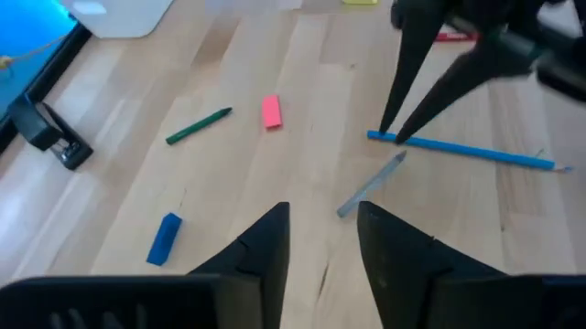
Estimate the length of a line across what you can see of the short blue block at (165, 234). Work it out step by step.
Physical span: about 4.8 cm
Opposite edges: (155, 264), (173, 215)
Span in the image = sqrt((173 - 155)^2 + (264 - 215)^2) = 52 px
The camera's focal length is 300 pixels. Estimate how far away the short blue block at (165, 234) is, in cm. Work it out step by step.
Distance = focal length * physical span / span in the image = 300 * 4.8 / 52 = 27.7 cm
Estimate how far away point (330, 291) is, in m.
0.246
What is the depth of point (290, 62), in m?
0.389
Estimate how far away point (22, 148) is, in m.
0.416
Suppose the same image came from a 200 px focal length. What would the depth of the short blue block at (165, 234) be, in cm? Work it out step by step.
Distance = focal length * physical span / span in the image = 200 * 4.8 / 52 = 18.5 cm
